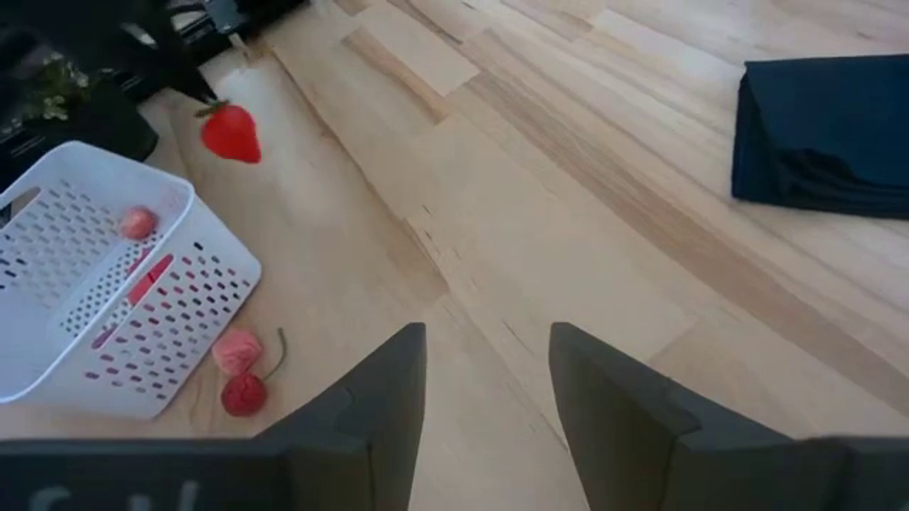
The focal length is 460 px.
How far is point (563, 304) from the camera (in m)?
0.265
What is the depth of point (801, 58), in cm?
29.5
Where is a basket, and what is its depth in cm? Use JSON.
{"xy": [102, 352], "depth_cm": 26.0}
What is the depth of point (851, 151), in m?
0.246
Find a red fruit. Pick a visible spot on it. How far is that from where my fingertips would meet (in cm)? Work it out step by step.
Where the fingertips would meet: pixel (496, 336), depth: about 10.9 cm
Red fruit: pixel (229, 128), depth: about 31.1 cm
Ahead = object depth - fingertip depth = 31.1 - 10.9 = 20.2 cm
Right of the fingertips: about -16.1 cm
Down from the fingertips: about -10.6 cm
Distance = sqrt(ahead^2 + right^2 + down^2) = sqrt(20.2^2 + (-16.1)^2 + (-10.6)^2) = 27.9 cm
